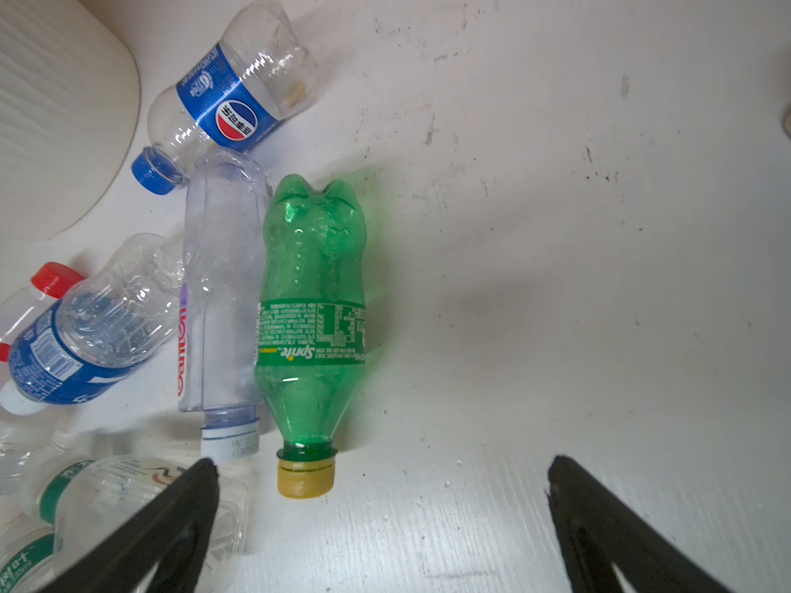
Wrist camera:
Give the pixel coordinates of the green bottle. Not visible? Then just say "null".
[314, 317]

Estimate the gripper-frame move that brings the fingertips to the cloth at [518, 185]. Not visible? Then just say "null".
null

